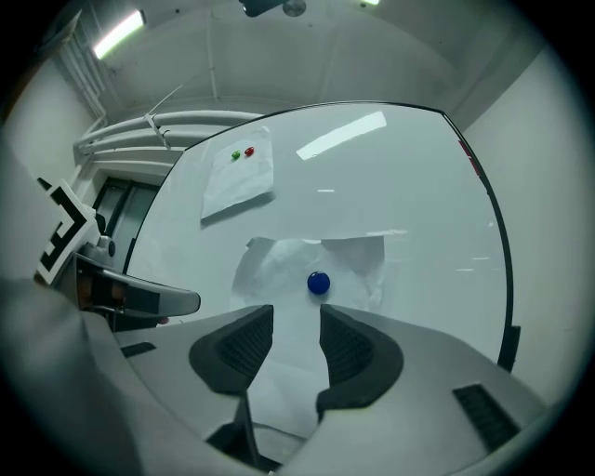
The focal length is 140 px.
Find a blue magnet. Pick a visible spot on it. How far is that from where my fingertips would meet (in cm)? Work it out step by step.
Where the fingertips would meet: at (288, 300), depth ≈ 10.7 cm
Blue magnet: at (318, 284), depth ≈ 17.2 cm
Forward = object depth − fingertip depth = 17.2 − 10.7 = 6.5 cm
Right of the fingertips ≈ 3.4 cm
Down from the fingertips ≈ 1.0 cm
Total distance = √(forward² + right² + down²) = √(6.5² + 3.4² + 1.0²) = 7.4 cm
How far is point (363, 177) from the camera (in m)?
0.220
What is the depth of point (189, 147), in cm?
60.6
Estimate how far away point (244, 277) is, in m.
0.215
